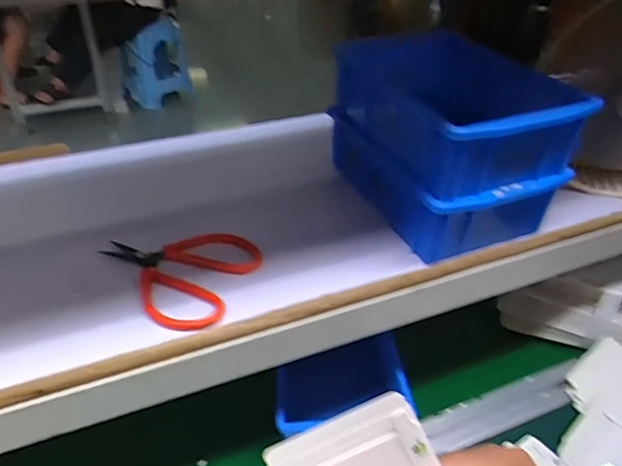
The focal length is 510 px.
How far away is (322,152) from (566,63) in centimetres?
25.5

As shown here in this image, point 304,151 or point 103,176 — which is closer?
point 304,151

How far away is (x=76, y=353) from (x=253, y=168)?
33.0cm

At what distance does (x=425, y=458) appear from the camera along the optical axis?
0.25 meters

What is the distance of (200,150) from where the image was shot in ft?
1.89

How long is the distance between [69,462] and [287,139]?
0.42m

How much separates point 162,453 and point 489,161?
1.516ft

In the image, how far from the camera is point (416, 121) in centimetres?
37.0

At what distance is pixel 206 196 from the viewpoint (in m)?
0.59

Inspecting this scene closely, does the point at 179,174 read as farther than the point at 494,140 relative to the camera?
Yes

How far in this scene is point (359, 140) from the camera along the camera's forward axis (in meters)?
0.46

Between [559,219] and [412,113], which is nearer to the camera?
[412,113]

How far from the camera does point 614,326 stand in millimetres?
585

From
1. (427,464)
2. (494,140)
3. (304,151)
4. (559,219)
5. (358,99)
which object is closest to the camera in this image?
(427,464)

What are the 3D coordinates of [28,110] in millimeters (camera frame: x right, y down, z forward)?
(-1388, -600, 2488)

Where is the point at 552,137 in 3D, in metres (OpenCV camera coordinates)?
(0.176, -0.070, 0.370)

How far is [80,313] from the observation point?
0.63 meters

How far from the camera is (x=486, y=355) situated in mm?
619

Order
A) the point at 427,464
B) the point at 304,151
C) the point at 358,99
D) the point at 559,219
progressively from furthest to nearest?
the point at 559,219 → the point at 304,151 → the point at 358,99 → the point at 427,464

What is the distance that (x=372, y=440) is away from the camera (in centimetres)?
25.0

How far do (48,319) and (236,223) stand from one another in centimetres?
26.2

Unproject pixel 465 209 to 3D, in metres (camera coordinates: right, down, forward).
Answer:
(0.115, -0.017, 0.377)

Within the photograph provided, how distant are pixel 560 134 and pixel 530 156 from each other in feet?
0.08
